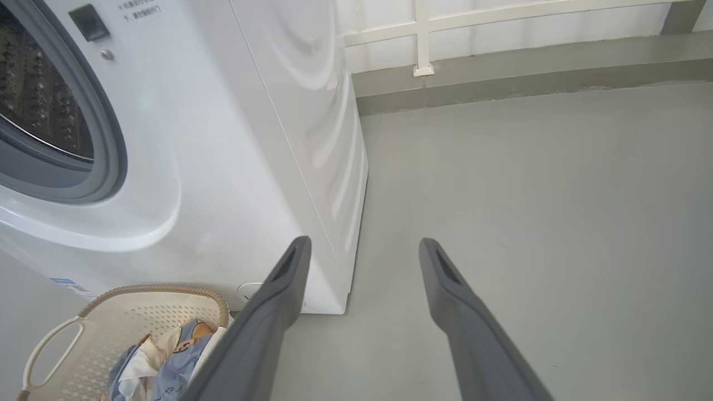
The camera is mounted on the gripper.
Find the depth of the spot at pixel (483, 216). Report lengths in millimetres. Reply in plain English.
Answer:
The spot at pixel (483, 216) sits about 567 mm away.
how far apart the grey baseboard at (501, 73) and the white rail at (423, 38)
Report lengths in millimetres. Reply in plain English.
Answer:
Roughly 279 mm in a straight line.
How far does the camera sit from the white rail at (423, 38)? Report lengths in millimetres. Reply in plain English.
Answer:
914 mm, roughly.
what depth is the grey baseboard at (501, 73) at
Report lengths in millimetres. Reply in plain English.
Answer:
About 887 mm from the camera.
